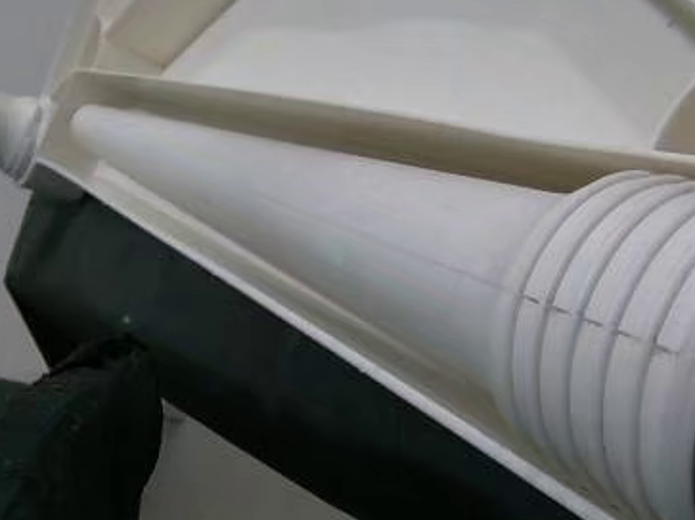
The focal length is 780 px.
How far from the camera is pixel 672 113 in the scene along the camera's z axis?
116 mm

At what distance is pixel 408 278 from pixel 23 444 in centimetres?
6.4

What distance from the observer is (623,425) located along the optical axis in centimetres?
8.2

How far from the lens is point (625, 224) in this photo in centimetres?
8.6

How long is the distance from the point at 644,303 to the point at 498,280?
0.070ft

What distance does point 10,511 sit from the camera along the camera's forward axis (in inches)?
2.60

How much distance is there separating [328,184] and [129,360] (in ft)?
0.209

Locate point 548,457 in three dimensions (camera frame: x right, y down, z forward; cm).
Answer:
(2.5, 2.4, 9.5)

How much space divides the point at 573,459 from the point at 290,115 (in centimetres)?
10.8

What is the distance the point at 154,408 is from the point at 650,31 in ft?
0.335

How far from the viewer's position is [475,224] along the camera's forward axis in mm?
110

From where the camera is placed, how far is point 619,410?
82 millimetres

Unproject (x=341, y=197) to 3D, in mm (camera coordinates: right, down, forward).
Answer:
(-1, -11, 142)

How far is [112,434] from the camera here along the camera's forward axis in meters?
0.085

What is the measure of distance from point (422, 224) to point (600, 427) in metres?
0.046

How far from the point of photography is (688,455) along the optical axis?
8.0 cm

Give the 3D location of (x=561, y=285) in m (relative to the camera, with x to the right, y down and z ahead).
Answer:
(0.024, 0.003, 0.087)

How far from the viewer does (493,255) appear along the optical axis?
0.102 m
